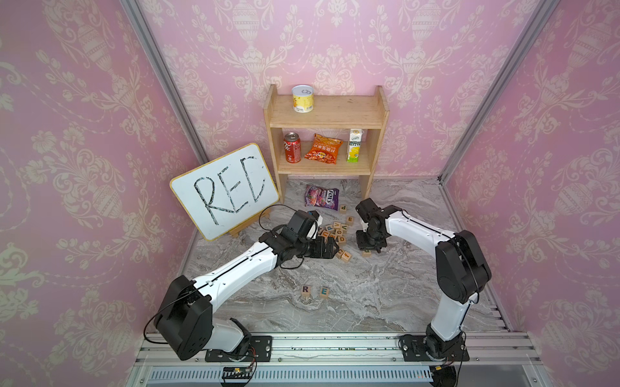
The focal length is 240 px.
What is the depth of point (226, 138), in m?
1.08
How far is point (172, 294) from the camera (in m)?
0.44
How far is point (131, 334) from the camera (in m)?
0.73
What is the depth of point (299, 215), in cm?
63.5
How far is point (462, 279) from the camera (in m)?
0.49
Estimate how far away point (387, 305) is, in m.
0.84
